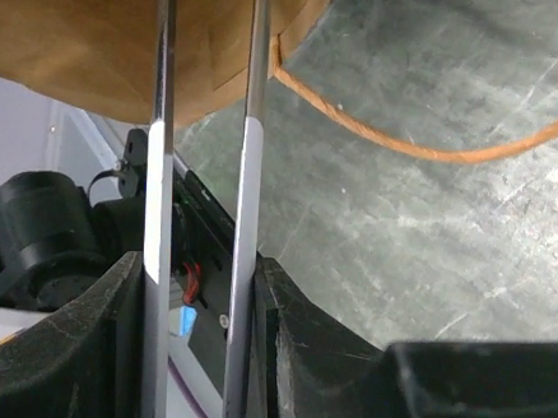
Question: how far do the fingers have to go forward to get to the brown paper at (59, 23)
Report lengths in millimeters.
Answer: 103 mm

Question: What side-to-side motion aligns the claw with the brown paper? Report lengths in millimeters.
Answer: 58 mm left

